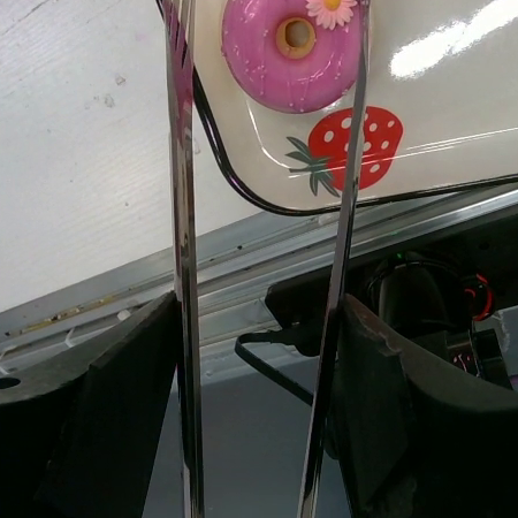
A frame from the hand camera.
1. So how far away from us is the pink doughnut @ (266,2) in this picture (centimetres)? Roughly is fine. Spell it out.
nineteen centimetres
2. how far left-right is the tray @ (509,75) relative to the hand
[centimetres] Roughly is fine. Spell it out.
right: twelve centimetres
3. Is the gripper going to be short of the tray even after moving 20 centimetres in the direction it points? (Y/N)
N
